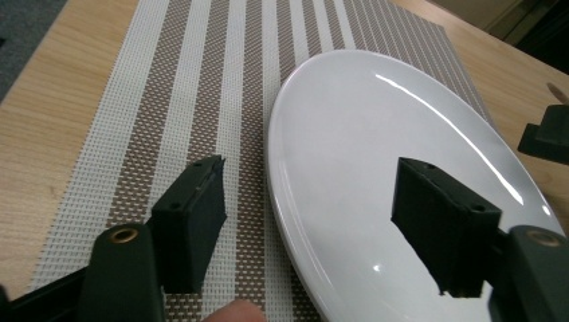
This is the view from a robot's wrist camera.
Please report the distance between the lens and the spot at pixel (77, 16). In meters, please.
Roughly 0.132m.
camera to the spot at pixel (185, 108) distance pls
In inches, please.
Estimated at 5.2in.
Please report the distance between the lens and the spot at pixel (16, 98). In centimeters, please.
Somewhere near 10.4cm.
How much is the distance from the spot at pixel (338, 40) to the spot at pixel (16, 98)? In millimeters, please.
Estimated: 195mm.
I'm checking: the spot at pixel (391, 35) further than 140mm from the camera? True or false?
True
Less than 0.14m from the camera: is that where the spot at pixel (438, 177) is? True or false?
True
